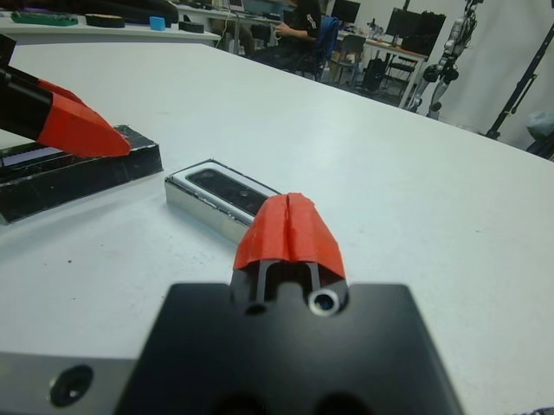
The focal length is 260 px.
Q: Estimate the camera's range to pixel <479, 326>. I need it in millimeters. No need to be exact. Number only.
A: 158
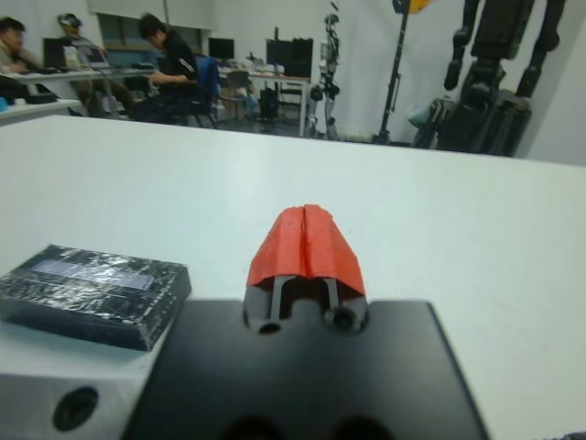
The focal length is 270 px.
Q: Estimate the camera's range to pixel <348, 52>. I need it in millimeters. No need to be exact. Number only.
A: 3083
